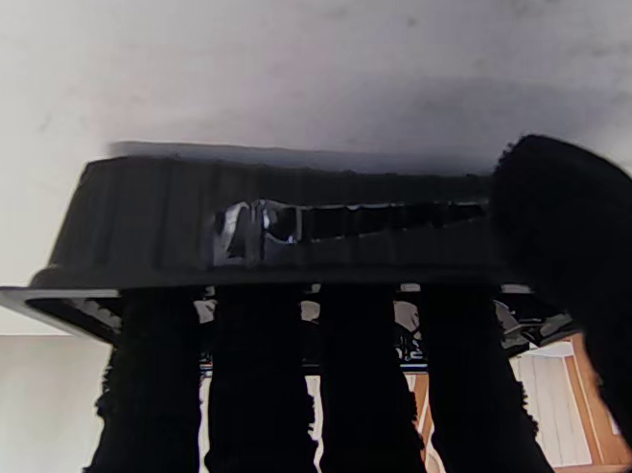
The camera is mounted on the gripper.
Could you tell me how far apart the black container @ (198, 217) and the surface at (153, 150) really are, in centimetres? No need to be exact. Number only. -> 3
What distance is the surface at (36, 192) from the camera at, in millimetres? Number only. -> 160
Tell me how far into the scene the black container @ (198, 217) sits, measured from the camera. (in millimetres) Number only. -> 110
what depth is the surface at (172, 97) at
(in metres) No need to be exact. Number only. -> 0.12
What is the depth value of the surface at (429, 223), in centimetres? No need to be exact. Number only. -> 11
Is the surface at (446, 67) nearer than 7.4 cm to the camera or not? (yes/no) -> no
